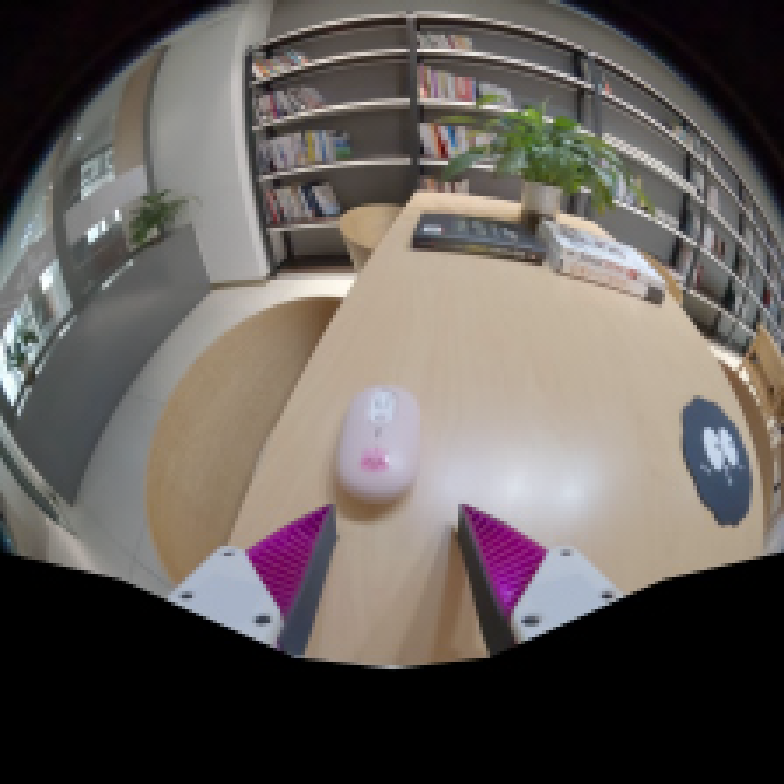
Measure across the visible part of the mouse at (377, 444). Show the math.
True size ~ 5.4 cm
Opposite edges: (341, 444), (418, 444)
Size in the image = 418 - 341 = 77 px
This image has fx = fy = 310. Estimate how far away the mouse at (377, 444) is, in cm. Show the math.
Depth = focal length * true size / size in the image = 310 * 5.4 / 77 = 21.7 cm
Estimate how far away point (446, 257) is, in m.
0.487
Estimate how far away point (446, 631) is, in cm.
14.4
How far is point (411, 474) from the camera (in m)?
0.199
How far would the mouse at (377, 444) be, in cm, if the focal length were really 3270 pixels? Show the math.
Depth = focal length * true size / size in the image = 3270 * 5.4 / 77 = 229.3 cm
